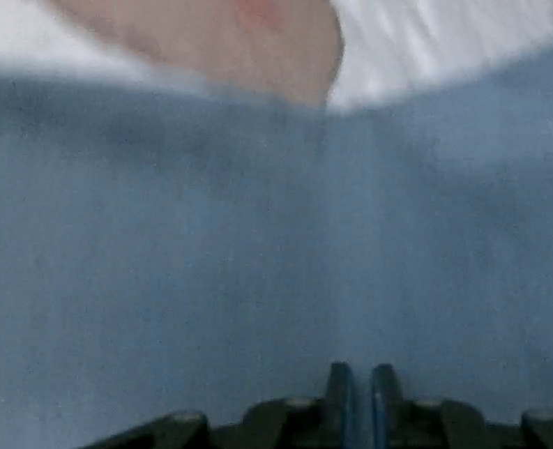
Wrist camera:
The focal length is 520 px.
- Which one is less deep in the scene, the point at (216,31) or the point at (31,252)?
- the point at (31,252)
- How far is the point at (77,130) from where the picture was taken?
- about 15 centimetres
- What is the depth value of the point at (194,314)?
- about 15 centimetres
